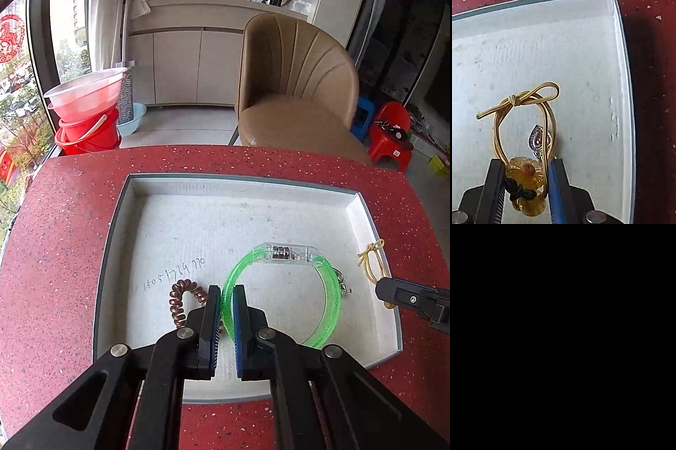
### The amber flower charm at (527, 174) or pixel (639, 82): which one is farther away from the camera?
Pixel (639, 82).

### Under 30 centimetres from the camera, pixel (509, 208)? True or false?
True.

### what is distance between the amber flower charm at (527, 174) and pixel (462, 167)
10.6 centimetres.

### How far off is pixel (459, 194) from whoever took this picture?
19.4 centimetres.

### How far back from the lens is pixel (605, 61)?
20.1 centimetres.

